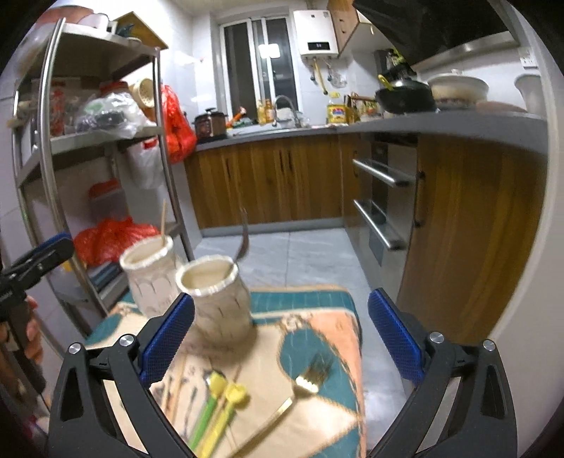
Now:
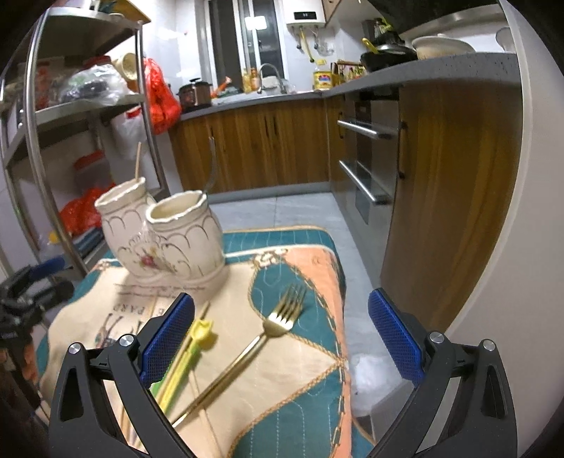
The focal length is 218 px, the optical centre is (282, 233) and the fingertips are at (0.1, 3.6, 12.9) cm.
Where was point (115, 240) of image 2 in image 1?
[143, 300]
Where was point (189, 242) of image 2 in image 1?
[221, 311]
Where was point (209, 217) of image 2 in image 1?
[240, 287]
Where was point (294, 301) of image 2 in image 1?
[320, 367]
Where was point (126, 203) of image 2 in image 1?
[155, 267]
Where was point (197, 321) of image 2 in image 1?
[231, 384]
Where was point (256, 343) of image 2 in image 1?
[287, 404]
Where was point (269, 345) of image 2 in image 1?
[299, 406]
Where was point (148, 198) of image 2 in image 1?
[177, 260]
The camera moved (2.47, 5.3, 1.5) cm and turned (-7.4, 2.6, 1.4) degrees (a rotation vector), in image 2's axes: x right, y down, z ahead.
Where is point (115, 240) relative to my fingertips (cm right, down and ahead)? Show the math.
Match in image 1: (143, 300)
Lens distortion: too large to triangulate
Depth by eye ≈ 21.3 cm
Right of the camera ≈ -21.0 cm
Down from the camera ≈ 0.9 cm
From the fingertips = (right, down, depth) - fingertips = (-21.0, 0.9, 21.3) - (0.1, 3.6, 12.9) = (-21.1, -2.7, 8.4) cm
Would closing now pinch that exact spot? no
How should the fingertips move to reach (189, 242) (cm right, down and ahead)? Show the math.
Match in image 1: (221, 311)
Lens distortion: too large to triangulate
Depth by eye ≈ 22.3 cm
Right of the camera ≈ -10.2 cm
Down from the camera ≈ 1.0 cm
From the fingertips = (right, down, depth) - fingertips = (-10.2, 1.0, 22.3) - (0.1, 3.6, 12.9) = (-10.3, -2.6, 9.4) cm
Would closing now pinch that exact spot? no
